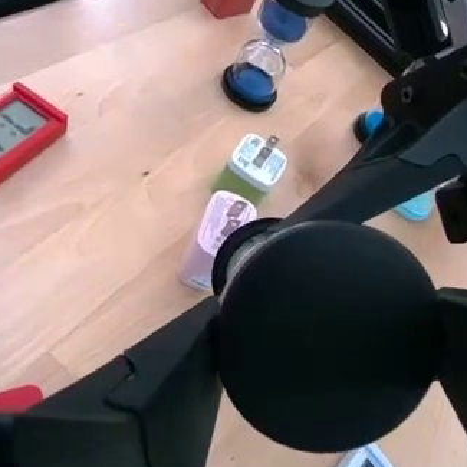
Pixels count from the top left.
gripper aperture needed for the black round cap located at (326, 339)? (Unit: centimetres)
4.5

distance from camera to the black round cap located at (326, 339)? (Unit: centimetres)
9.1

